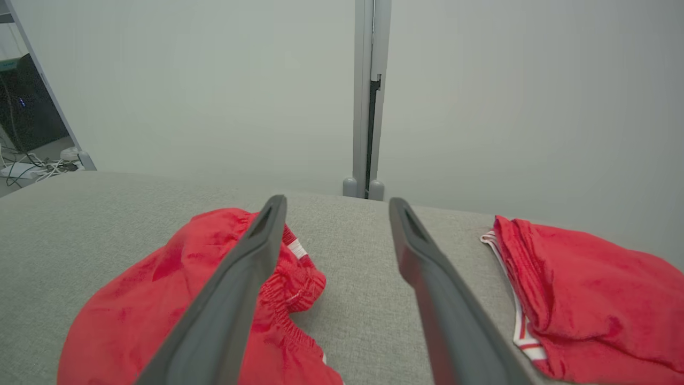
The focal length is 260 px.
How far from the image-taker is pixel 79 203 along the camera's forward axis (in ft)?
1.285

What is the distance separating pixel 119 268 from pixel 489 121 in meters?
0.652

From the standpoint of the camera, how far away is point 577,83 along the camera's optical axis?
463 mm

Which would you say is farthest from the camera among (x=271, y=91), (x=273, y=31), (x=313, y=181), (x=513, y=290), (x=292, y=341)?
(x=313, y=181)

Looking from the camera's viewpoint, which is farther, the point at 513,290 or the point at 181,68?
the point at 181,68

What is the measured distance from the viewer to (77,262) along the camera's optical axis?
11.03 inches

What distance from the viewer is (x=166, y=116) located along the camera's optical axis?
2.387 feet

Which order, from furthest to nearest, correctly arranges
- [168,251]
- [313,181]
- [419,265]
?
[313,181]
[168,251]
[419,265]

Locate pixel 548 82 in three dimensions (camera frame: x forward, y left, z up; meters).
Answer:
(0.475, -0.391, 0.200)

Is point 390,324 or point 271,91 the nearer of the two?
point 390,324

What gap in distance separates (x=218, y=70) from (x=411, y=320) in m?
0.667

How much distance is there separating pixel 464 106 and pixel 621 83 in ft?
0.892

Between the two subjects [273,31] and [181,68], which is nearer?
[273,31]

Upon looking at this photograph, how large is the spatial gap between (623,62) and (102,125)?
132.0 centimetres

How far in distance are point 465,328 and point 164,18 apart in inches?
31.83

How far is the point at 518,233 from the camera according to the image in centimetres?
28.3

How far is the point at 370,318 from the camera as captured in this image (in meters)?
0.225

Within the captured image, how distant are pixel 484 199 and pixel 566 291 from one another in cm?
45.2

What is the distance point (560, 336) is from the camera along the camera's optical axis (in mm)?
191

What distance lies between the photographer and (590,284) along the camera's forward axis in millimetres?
219

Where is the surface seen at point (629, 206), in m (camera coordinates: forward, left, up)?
(0.545, -0.643, -0.040)

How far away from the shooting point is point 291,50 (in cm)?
56.0

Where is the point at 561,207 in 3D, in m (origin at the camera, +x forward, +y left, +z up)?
(0.587, -0.514, -0.042)
